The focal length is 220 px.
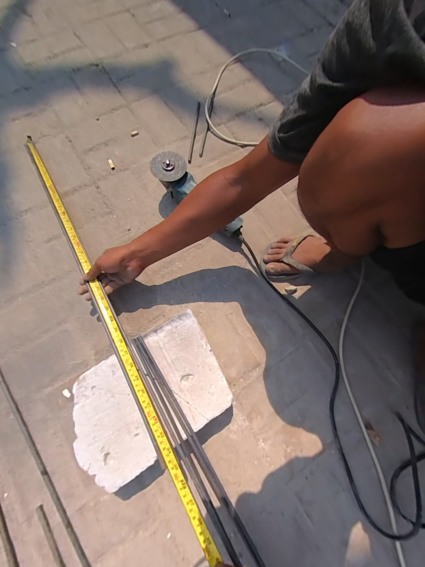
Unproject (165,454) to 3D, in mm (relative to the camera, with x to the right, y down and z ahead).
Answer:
(-75, 275, 361)

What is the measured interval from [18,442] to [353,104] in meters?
0.73

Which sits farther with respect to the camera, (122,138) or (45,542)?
(122,138)

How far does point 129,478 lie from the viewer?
0.37 meters

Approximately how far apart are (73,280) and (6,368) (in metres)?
0.23

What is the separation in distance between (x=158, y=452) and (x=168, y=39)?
1.30 metres

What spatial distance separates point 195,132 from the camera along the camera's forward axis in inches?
26.69

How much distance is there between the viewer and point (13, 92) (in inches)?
30.12

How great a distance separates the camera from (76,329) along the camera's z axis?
1.668ft

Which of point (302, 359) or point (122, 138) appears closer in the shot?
point (302, 359)

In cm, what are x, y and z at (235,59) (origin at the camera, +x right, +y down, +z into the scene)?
(7.9, -78.5, 78.3)

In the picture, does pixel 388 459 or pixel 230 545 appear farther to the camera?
pixel 388 459

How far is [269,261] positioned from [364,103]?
38.8 cm

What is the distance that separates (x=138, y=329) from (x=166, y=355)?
0.12m

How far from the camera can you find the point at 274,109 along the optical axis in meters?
0.73

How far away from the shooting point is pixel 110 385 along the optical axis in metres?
0.41

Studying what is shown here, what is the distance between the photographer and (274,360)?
50.8cm

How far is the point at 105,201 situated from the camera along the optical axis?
1.998ft

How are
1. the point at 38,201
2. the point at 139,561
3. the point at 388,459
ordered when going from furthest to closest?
the point at 38,201 → the point at 388,459 → the point at 139,561

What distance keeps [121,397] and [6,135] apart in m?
0.86

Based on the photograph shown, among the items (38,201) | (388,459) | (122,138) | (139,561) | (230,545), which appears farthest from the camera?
(122,138)

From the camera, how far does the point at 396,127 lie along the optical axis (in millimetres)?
162

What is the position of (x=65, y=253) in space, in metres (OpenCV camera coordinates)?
(-0.370, -0.075, 0.564)
